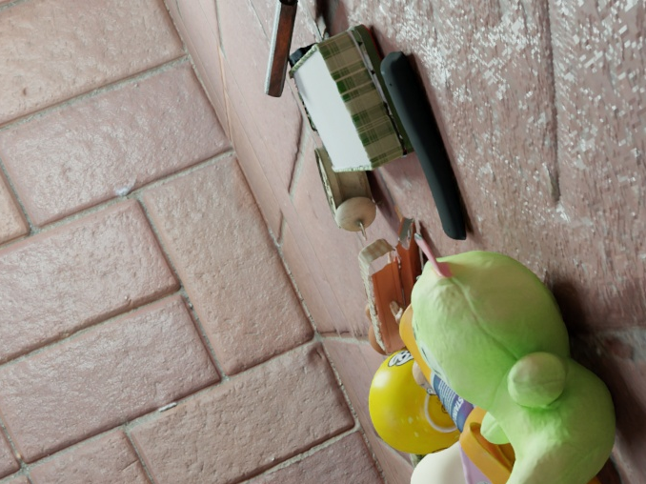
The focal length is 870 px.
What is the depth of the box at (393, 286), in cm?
91.3
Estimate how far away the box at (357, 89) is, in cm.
80.8
